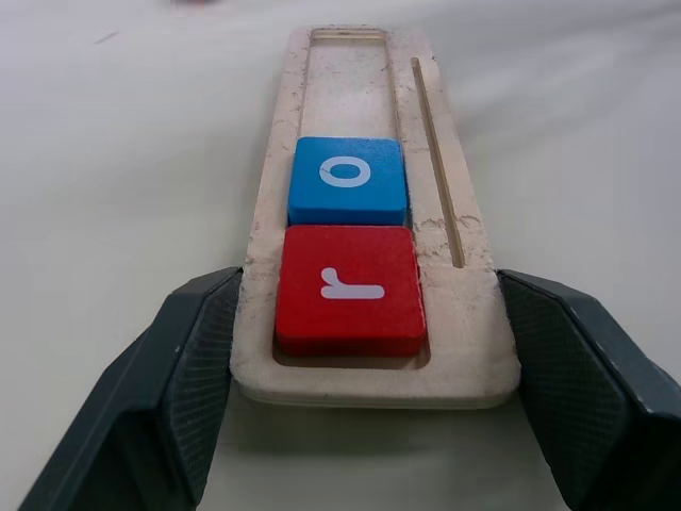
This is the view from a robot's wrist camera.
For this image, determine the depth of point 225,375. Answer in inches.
around 3.2 in
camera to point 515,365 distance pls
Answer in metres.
around 0.084 m
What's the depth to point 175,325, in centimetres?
around 6.8 cm
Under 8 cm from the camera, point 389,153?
no
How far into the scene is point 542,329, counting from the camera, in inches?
around 3.1 in
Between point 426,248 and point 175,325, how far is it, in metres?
around 0.062 m
